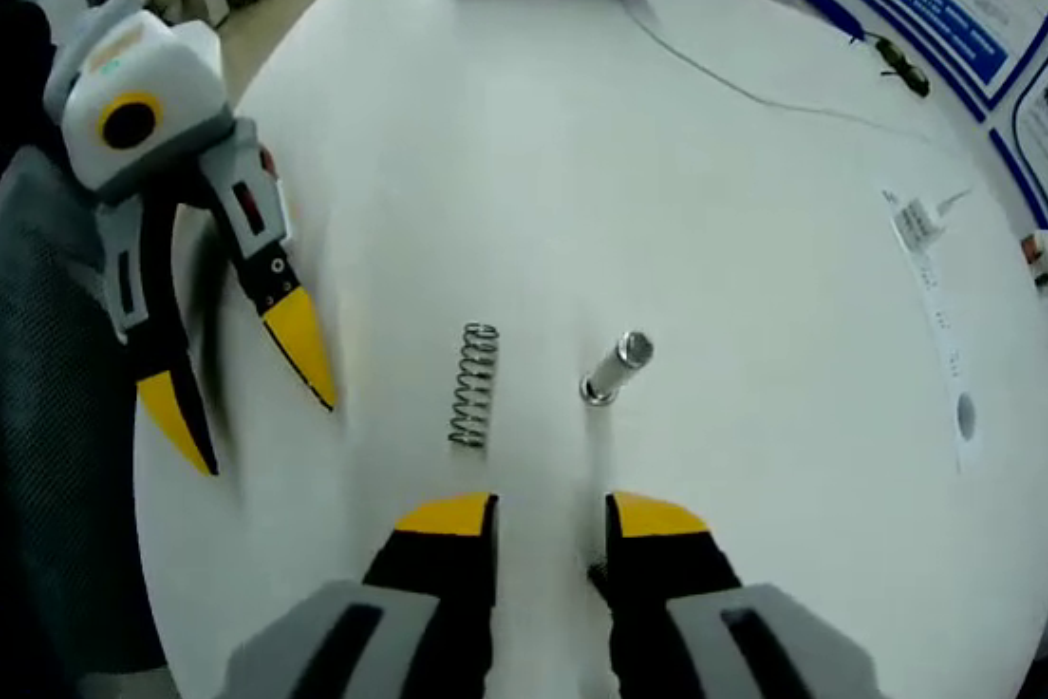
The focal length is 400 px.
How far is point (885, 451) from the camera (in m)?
0.172
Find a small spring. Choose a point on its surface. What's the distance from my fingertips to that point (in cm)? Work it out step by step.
Where the fingertips would meet: pixel (565, 491), depth ≈ 12.5 cm
Small spring: pixel (481, 340), depth ≈ 17.3 cm
Ahead = object depth − fingertip depth = 17.3 − 12.5 = 4.8 cm
Right of the fingertips ≈ -3.6 cm
Down from the fingertips ≈ -4.8 cm
Straight-line distance = √(ahead² + right² + down²) = √(4.8² + (-3.6)² + (-4.8)²) = 7.7 cm
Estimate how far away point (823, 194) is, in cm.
25.1
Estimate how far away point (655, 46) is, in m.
0.307
